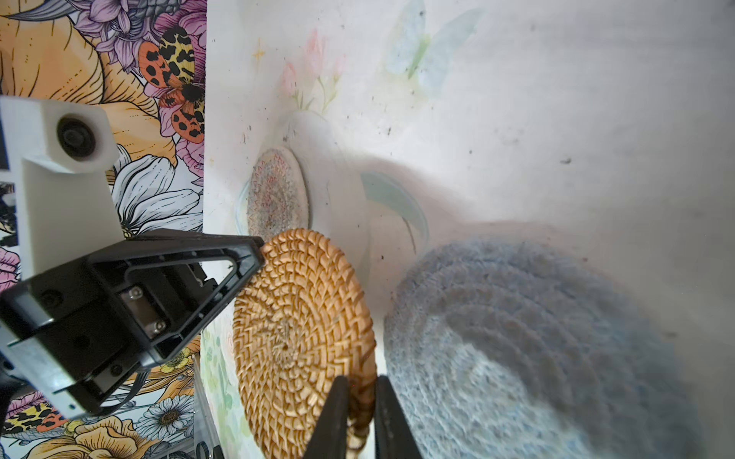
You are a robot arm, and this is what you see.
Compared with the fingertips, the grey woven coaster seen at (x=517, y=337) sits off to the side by 2.2 inches to the right.
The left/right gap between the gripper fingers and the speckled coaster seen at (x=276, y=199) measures 2.7 inches to the left.
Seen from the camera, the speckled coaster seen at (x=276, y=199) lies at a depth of 8.6 inches.
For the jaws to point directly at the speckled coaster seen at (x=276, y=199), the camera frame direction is up.
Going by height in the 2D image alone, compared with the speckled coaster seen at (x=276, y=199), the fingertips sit lower.
